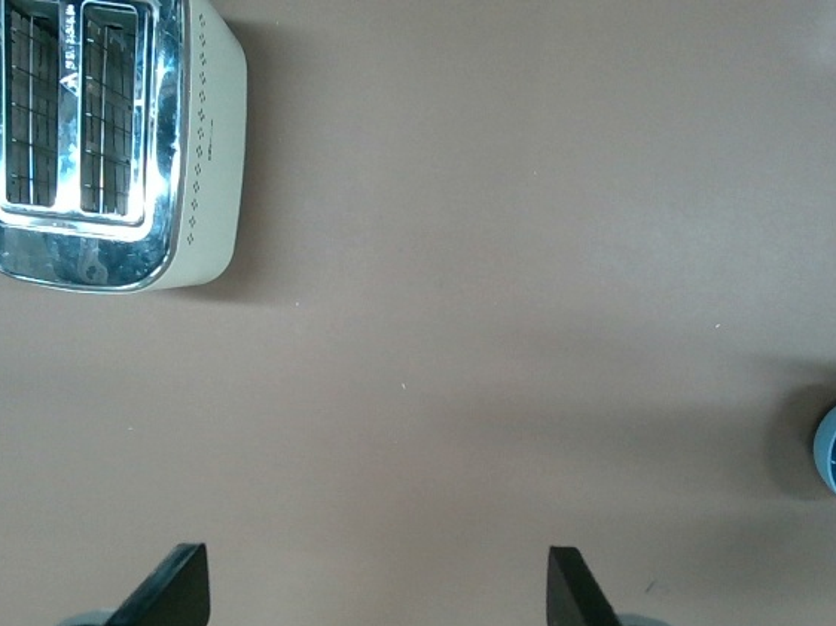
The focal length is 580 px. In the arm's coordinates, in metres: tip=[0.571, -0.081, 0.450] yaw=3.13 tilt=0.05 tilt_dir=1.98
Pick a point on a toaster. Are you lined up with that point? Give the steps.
Toaster: pixel (103, 107)
Where the gripper would land: (396, 366)
Gap right in the image ≈ -0.215 m
Gap up in the image ≈ 0.224 m
Image right, in the arm's axes = (cos(yaw), sin(yaw)) = (cos(3.13), sin(3.13)) = (-1.000, 0.012)
Image up, in the arm's axes = (-sin(yaw), cos(yaw)) = (-0.012, -1.000)
Move = gap right · image right + gap up · image up = -0.215 · (-1.000, 0.012) + 0.224 · (-0.012, -1.000) = (0.212, -0.227) m
Target = tip + move = (0.571, -0.081) + (0.212, -0.227) = (0.783, -0.308) m
Distance to move = √(0.212² + (-0.227)²) = 0.311 m
Lined up (within 0.02 m)? 0.311 ≥ 0.02, so no
